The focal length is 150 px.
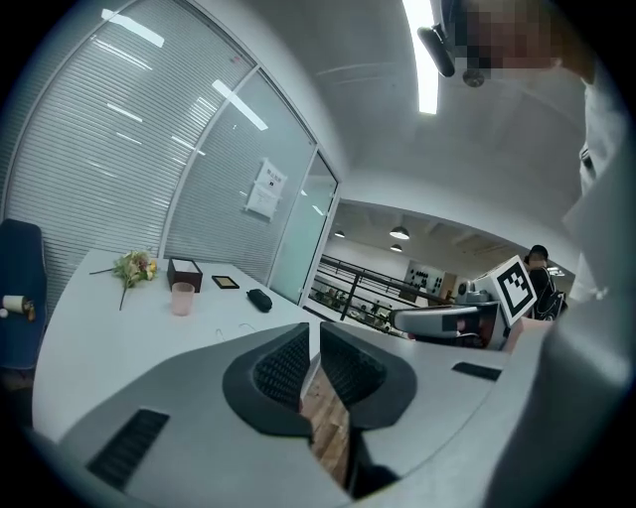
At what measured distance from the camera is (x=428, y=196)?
2084mm

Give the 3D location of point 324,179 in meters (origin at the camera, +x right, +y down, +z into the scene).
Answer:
(0.126, -1.152, 2.279)

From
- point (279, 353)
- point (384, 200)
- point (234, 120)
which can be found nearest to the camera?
point (279, 353)

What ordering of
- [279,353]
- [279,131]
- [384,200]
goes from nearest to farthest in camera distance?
1. [279,353]
2. [279,131]
3. [384,200]

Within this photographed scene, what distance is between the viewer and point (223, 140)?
0.828m

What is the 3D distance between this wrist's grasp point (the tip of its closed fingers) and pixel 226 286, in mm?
816

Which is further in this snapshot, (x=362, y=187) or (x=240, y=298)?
(x=362, y=187)

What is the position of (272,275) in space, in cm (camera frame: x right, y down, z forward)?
(-52.6, 30.2, 174.2)

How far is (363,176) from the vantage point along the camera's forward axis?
8.671 feet

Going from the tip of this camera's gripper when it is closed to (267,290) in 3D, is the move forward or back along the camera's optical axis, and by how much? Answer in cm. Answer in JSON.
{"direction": "forward", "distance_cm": 83.7}

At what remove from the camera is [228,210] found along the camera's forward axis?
3.487 ft

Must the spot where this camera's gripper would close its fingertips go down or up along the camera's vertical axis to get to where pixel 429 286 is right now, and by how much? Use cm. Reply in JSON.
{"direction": "down", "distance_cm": 111.8}

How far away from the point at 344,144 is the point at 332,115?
593mm

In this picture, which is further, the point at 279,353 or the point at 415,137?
the point at 415,137

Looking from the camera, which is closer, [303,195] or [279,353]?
[279,353]

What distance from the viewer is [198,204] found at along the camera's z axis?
0.851 metres

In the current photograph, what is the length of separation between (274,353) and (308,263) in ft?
8.359

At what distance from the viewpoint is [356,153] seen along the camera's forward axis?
2775 mm

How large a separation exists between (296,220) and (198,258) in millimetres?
1298

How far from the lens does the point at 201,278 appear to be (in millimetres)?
570

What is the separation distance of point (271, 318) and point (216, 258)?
79.8cm

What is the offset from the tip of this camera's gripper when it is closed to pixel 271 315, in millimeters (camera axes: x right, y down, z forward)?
(-218, 252, 545)

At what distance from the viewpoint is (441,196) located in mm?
1985

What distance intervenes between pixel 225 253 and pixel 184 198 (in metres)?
0.535

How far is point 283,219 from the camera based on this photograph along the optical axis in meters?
1.657

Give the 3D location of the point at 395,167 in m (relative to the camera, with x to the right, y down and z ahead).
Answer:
(1.458, -1.552, 2.395)

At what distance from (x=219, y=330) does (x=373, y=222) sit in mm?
4650
